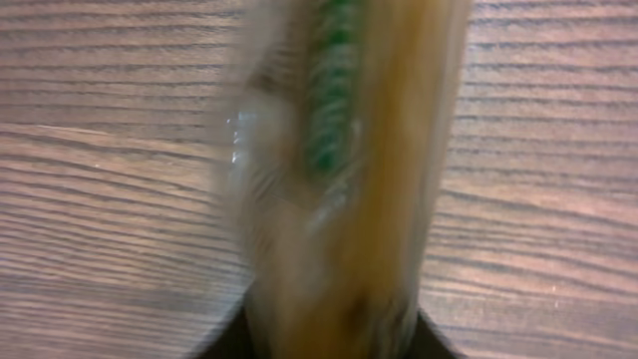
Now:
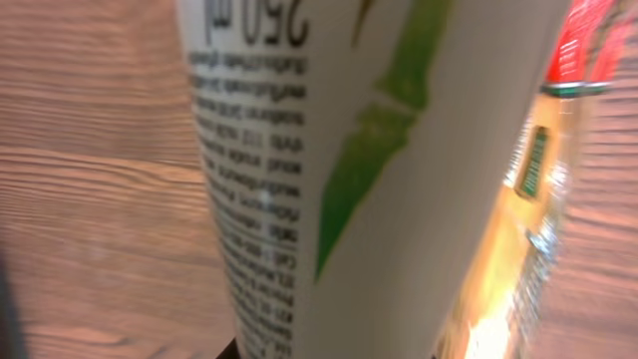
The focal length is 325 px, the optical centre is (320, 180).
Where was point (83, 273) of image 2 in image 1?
out of view
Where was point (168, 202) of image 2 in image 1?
out of view
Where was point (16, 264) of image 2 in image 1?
out of view
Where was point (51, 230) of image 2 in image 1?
out of view
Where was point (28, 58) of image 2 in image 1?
out of view
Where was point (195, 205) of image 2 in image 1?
out of view
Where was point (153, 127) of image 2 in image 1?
out of view
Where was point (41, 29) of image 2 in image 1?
out of view
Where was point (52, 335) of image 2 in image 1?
out of view
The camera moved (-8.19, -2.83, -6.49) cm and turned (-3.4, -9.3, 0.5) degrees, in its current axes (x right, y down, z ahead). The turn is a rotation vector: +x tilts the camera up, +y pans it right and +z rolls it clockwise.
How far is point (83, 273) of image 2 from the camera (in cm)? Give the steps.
Same point in image 1: out of view, so can't triangulate
Estimated depth ~ 27.6 cm
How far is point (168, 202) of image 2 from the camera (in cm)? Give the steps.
Same point in image 1: out of view, so can't triangulate
Estimated depth ~ 24.5 cm
